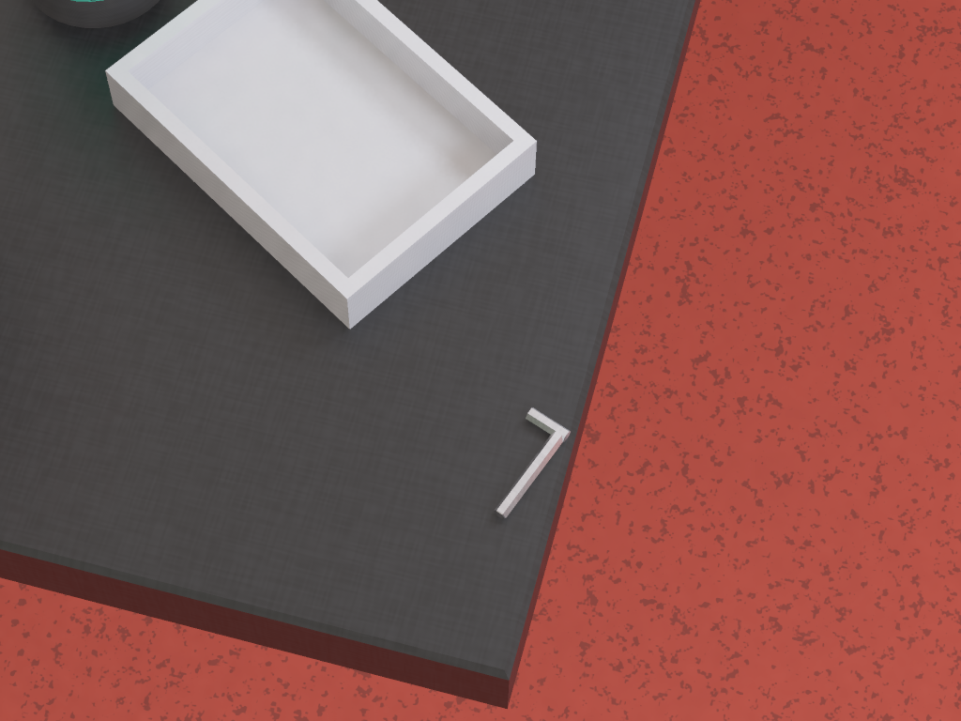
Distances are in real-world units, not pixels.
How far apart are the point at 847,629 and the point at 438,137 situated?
741mm

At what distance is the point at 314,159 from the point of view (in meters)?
0.752

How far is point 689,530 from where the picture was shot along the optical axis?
57.04 inches

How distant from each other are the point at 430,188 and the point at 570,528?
2.367ft

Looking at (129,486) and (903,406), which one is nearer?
(129,486)

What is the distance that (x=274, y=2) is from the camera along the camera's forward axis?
77.7 cm

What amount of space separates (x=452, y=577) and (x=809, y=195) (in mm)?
901

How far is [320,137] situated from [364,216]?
3.2 cm

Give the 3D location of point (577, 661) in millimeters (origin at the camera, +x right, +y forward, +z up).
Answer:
(57, 1412, -176)

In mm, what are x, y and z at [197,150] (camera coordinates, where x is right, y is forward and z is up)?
(-86, 733, 64)

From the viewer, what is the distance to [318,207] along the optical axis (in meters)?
0.744

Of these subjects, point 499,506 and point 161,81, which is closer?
point 499,506

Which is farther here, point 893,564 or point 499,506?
point 893,564

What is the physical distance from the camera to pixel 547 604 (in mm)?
1427

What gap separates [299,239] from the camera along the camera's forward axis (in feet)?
2.362

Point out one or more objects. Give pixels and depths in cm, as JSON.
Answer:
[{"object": "hex key", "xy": [536, 463], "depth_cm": 70.6}]

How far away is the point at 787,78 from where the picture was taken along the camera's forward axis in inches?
62.63

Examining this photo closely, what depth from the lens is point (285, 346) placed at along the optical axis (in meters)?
0.726
